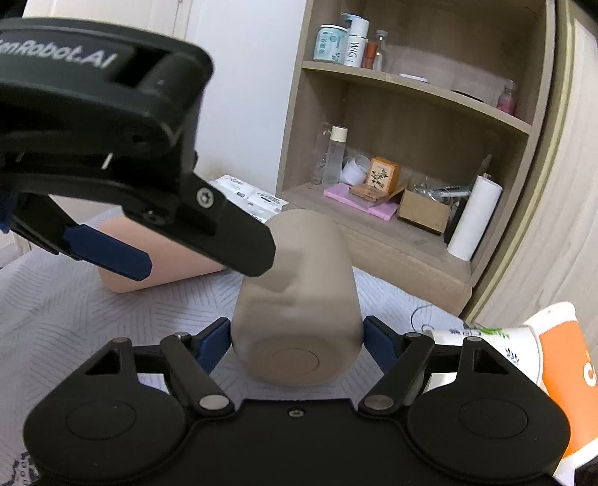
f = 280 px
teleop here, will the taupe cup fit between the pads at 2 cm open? no
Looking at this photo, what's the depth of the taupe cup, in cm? 11.7 cm
